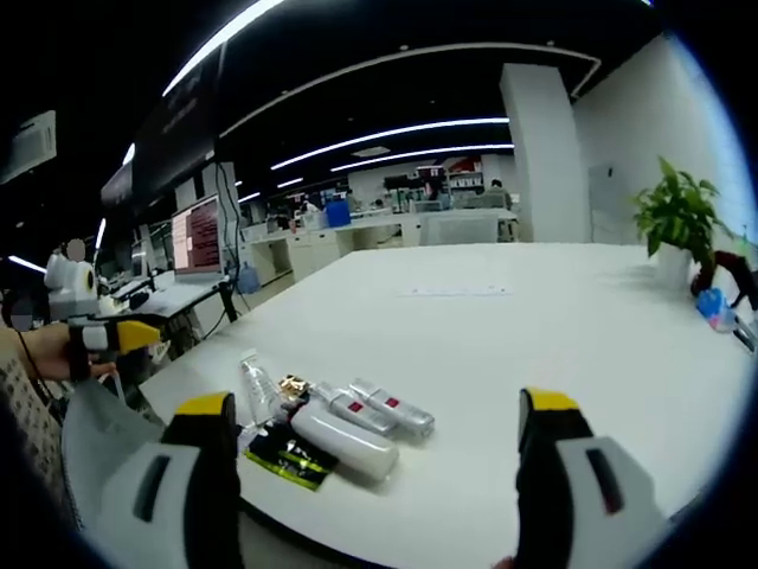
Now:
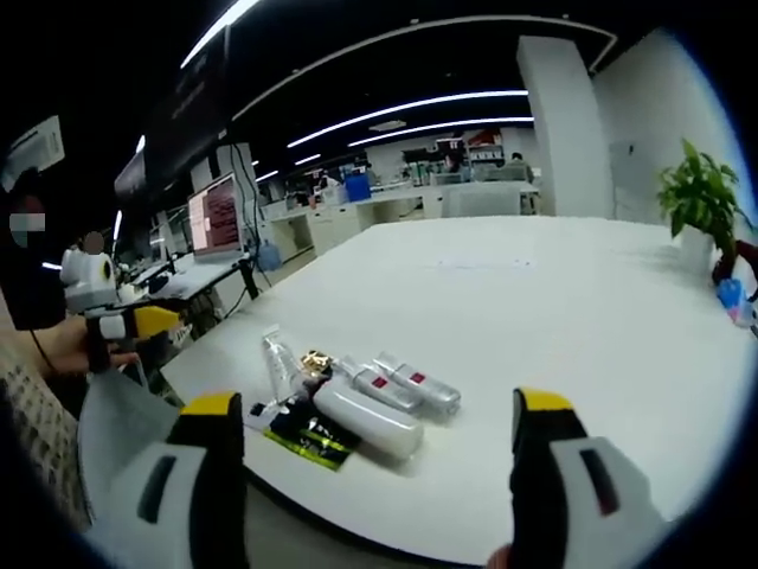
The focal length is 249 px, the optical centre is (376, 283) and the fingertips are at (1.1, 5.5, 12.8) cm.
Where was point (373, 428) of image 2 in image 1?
[350, 450]
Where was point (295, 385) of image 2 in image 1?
[273, 408]
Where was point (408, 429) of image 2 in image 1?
[383, 451]
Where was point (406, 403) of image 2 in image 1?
[382, 426]
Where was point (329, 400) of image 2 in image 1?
[307, 424]
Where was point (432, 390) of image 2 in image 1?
[407, 414]
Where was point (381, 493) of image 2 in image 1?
[359, 512]
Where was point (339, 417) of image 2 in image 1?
[316, 440]
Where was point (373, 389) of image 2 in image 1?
[349, 413]
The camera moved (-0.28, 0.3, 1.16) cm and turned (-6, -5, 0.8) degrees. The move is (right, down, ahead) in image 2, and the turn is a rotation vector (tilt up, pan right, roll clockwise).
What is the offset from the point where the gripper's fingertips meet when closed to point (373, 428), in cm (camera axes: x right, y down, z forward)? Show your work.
In image 1: (350, 450)
Lens distortion: too large to triangulate
Estimated depth ≈ 20.2 cm
Right of the camera ≈ -0.3 cm
Down from the camera ≈ 13.4 cm
Offset = (right, down, depth) − fingertips = (-0.3, 13.4, 20.2) − (1.1, 5.5, 12.8) = (-1.4, 7.9, 7.4) cm
Between the fingers? no
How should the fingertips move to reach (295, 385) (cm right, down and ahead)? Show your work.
In image 1: (273, 408)
Lens distortion: too large to triangulate
Estimated depth ≈ 30.8 cm
Right of the camera ≈ -11.1 cm
Down from the camera ≈ 14.1 cm
Offset = (right, down, depth) − fingertips = (-11.1, 14.1, 30.8) − (1.1, 5.5, 12.8) = (-12.2, 8.6, 18.0) cm
Between the fingers? no
